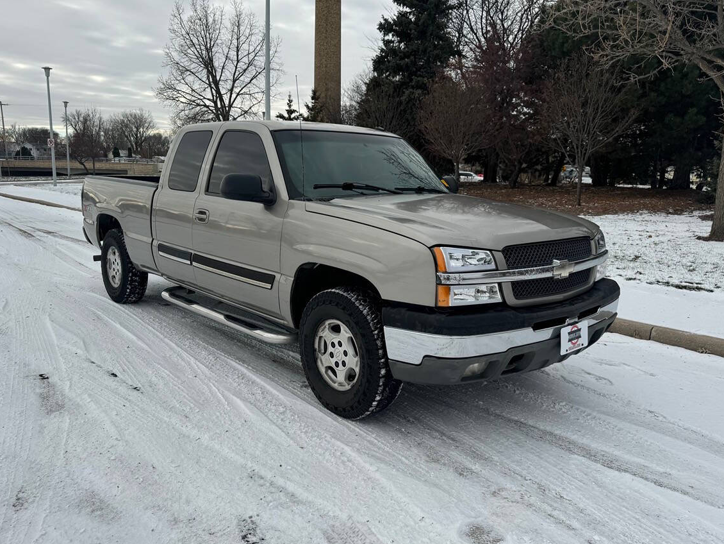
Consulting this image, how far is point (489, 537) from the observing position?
254 centimetres

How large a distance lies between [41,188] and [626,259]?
2887cm

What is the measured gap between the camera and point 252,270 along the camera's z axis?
14.0 ft

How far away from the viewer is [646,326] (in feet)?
18.2

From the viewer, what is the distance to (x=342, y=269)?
361 centimetres

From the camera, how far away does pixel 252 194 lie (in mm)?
3913

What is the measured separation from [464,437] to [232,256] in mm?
2217

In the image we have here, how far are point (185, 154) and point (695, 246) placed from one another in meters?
9.81

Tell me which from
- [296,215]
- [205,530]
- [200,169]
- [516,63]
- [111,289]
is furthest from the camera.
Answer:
[516,63]

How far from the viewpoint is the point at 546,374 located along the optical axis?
462 cm

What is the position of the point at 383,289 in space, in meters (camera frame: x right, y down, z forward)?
(0.12, 0.10, 3.29)

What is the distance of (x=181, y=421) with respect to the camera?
3.53 m

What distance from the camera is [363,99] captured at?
29.6m

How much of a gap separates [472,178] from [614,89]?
18.2 meters

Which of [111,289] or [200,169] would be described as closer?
[200,169]

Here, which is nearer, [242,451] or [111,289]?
[242,451]

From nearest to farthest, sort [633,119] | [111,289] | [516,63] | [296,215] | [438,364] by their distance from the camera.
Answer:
[438,364] < [296,215] < [111,289] < [633,119] < [516,63]

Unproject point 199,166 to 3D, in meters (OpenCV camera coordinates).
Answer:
(-1.45, -0.94, 5.02)

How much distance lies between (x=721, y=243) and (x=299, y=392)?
10.7m

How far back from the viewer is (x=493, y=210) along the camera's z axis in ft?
12.7

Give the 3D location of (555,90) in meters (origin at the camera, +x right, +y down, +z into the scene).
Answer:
(7.76, -7.28, 22.79)

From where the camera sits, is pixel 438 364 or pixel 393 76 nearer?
pixel 438 364

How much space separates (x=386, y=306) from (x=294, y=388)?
125 centimetres
